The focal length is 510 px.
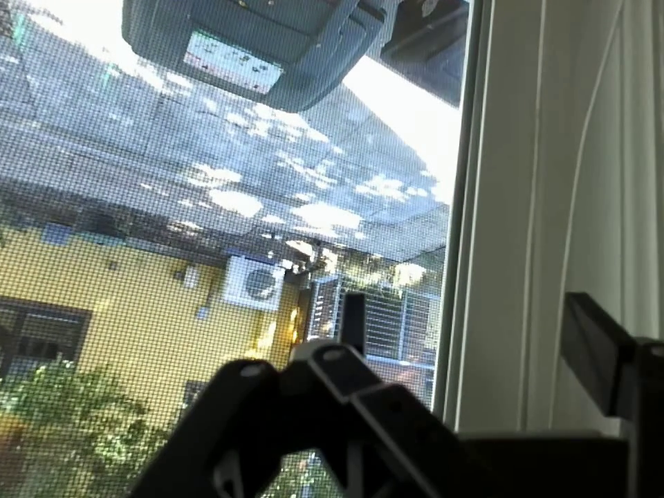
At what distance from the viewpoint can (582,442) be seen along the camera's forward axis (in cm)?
9.1

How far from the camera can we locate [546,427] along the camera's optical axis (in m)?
0.211

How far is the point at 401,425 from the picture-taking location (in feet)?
0.291

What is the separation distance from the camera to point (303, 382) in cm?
12.0

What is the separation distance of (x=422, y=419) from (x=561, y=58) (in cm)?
25.0

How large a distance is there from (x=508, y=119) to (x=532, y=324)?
0.104 m

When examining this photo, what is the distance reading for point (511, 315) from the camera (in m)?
0.223

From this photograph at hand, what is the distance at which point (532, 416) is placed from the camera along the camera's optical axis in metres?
0.211

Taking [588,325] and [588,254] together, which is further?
[588,254]

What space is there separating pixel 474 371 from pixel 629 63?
0.176 meters

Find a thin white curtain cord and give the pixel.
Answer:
[577, 173]

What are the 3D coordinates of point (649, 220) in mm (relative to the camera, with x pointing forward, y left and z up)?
(218, -143, 13)

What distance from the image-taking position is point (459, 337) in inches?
8.58

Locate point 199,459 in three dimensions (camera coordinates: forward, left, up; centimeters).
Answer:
(9.0, 2.3, -3.6)

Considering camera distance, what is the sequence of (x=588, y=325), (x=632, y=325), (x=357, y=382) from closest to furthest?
(x=357, y=382) < (x=588, y=325) < (x=632, y=325)

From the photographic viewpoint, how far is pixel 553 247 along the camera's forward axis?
0.774 feet

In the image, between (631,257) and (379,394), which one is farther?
(631,257)
